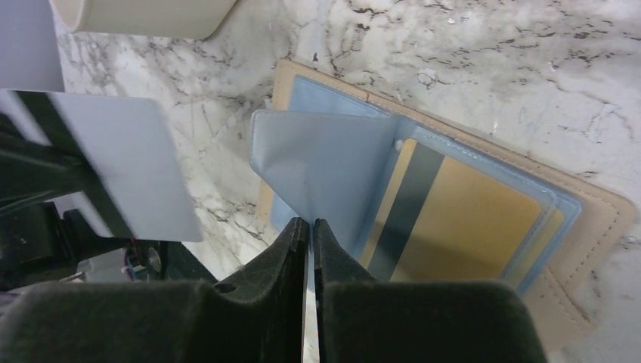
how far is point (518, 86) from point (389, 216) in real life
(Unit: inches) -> 2.8 inches
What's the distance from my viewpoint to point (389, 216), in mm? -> 148 millimetres
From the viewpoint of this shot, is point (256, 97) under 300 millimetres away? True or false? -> true
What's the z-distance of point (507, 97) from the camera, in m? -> 0.114 metres
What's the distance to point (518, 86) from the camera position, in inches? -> 4.4 inches
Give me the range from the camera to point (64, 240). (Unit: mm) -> 348 millimetres
